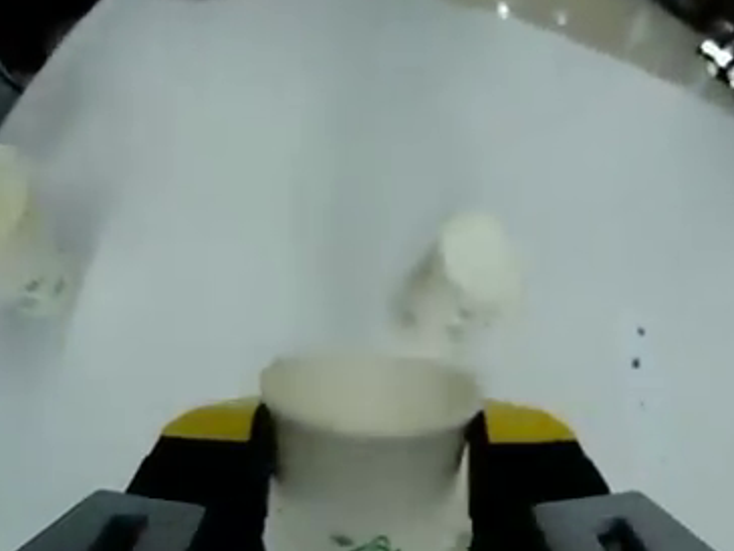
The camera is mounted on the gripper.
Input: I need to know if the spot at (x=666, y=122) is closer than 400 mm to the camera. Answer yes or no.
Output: no
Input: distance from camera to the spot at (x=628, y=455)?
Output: 26.7 cm
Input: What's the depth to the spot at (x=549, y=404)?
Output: 27.5 cm
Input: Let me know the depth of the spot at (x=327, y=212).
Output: 30.7 cm
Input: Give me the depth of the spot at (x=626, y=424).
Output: 27.9 cm
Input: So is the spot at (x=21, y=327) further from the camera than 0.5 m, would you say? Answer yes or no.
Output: no
